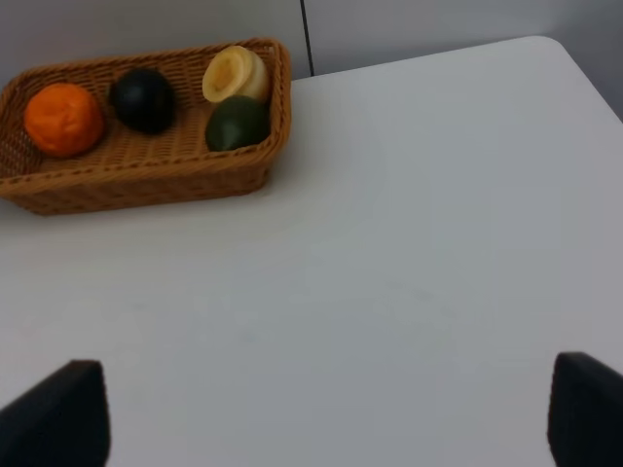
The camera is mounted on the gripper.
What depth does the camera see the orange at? 575 millimetres
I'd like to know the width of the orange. 72 millimetres
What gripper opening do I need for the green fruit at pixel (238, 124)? 56 millimetres
